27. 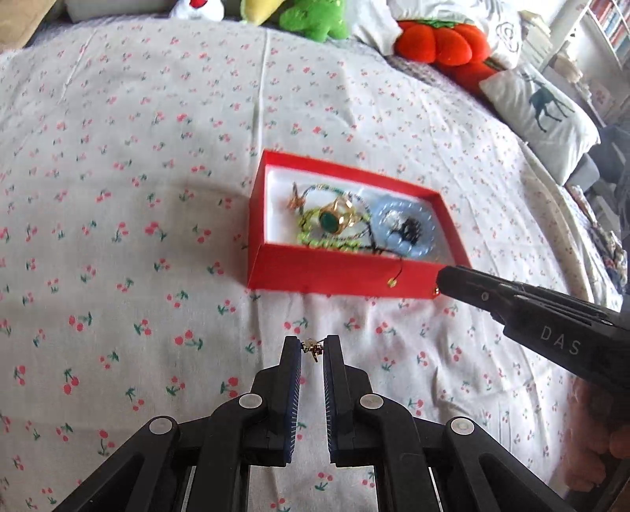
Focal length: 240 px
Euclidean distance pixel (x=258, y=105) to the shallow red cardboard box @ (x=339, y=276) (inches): 10.0
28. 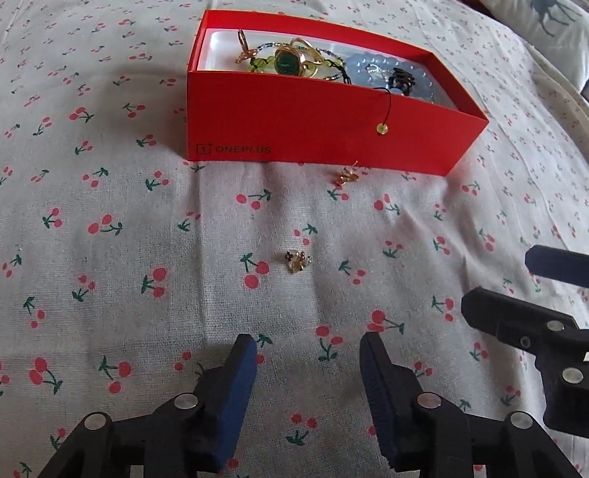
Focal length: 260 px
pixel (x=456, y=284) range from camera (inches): 6.2
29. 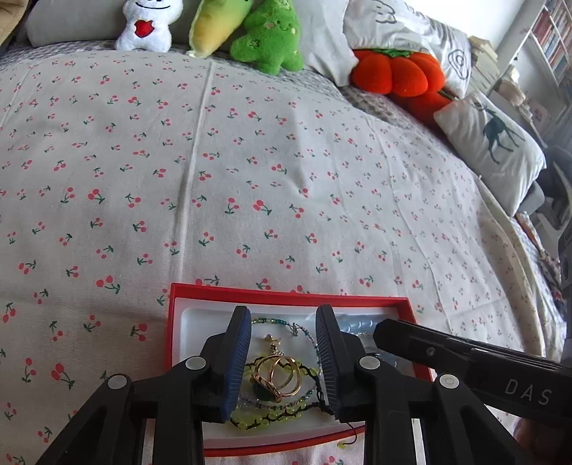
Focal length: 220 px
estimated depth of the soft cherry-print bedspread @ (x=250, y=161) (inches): 11.6
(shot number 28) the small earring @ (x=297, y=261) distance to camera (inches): 5.8
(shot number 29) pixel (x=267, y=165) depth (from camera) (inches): 11.8
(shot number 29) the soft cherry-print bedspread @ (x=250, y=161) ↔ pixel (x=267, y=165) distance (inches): 0.8
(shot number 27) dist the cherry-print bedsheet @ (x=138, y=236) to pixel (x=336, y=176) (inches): 6.7
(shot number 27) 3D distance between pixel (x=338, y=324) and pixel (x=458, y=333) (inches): 5.0
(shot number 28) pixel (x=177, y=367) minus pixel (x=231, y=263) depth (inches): -1.2
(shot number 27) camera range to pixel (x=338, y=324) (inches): 8.7
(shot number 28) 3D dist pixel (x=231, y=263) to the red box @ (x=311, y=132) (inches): 3.2
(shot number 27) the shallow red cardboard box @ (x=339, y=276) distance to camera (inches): 8.2
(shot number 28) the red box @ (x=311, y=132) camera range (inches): 6.4
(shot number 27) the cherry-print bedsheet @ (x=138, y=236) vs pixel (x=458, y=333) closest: cherry-print bedsheet @ (x=138, y=236)
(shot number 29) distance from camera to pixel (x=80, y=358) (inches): 4.7
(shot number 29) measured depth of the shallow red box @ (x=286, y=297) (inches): 6.4
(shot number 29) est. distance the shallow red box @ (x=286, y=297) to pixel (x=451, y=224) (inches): 15.7
